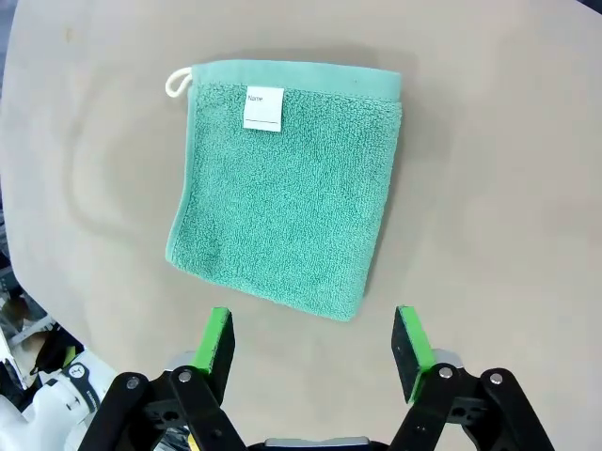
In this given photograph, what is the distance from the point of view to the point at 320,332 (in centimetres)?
29.9

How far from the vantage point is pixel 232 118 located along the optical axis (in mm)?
243

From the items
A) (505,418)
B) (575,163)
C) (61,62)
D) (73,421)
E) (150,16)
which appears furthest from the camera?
(73,421)

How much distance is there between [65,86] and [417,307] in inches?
18.68

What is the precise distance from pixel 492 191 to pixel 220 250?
213 mm

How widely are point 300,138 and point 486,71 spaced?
0.139m

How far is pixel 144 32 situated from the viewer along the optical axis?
0.891 feet

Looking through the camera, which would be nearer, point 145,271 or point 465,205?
point 465,205

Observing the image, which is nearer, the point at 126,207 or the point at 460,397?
the point at 460,397

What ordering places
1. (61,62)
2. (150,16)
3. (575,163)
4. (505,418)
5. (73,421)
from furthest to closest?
(73,421)
(61,62)
(150,16)
(575,163)
(505,418)

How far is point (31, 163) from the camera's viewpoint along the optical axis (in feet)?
1.343

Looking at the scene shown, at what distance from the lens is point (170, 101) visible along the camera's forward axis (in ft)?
0.930

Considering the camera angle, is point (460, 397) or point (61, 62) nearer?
point (460, 397)

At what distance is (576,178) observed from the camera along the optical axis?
0.608 ft

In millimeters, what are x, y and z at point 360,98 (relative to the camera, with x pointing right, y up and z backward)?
(37, 84, -199)

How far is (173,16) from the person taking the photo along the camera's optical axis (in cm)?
25.6

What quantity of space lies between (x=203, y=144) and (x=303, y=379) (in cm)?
24.3

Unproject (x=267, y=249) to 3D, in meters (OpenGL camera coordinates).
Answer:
(-0.026, -0.013, -0.261)

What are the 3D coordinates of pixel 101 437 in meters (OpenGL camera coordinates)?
(-0.055, -0.056, -0.070)

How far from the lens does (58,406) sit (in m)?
0.506

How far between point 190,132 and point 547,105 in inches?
10.64

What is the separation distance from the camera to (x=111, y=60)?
11.63 inches

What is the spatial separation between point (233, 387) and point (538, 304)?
332 mm
